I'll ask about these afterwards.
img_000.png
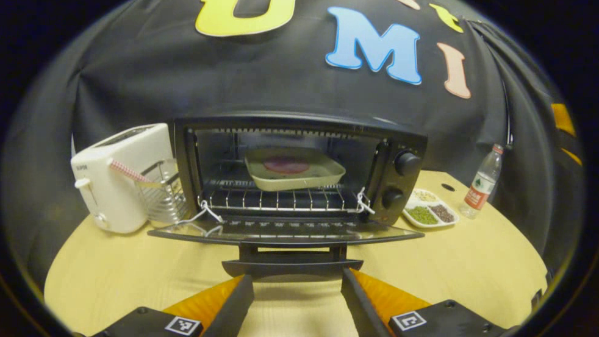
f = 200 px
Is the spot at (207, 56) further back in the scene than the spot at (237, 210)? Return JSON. {"value": true}
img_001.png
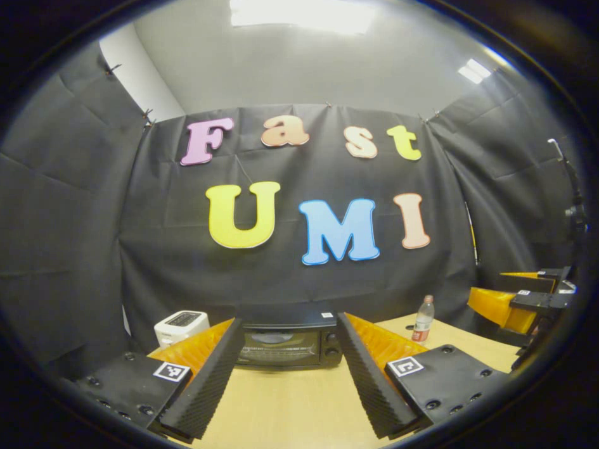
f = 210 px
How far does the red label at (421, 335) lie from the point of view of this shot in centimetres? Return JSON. {"value_cm": 47.0}
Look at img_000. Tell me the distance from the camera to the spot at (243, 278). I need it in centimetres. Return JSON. {"value_cm": 12.1}
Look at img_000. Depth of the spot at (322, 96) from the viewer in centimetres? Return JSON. {"value_cm": 54.0}
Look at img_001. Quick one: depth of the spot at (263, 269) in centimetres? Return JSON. {"value_cm": 85.2}
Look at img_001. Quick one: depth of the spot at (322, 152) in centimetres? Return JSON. {"value_cm": 99.6}
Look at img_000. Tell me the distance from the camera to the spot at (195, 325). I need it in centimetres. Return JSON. {"value_cm": 5.1}
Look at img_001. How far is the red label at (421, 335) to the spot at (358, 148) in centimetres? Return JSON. {"value_cm": 103.0}
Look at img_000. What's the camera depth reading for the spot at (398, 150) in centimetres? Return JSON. {"value_cm": 24.5}
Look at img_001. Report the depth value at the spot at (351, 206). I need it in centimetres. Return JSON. {"value_cm": 94.5}
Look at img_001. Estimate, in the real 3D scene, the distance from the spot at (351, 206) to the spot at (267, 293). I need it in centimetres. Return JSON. {"value_cm": 59.6}
